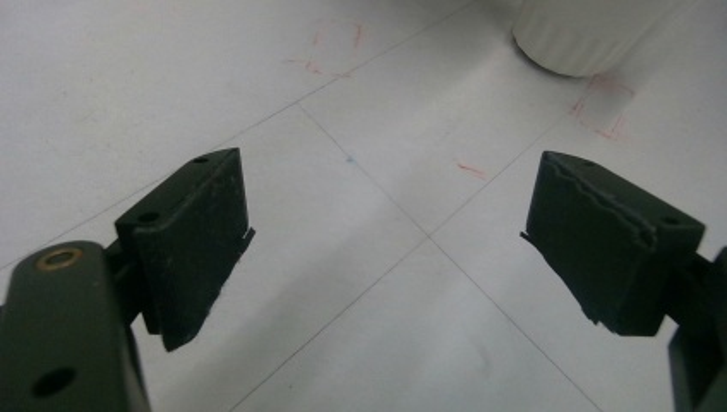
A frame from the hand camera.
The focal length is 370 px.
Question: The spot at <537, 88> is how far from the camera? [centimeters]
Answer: 20.6

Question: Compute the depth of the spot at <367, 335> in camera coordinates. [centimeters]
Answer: 13.7

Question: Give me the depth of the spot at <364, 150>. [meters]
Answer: 0.175

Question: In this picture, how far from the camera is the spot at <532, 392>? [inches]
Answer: 5.3

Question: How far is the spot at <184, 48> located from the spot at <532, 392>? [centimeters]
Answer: 22.3

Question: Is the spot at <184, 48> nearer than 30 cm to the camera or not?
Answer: Yes

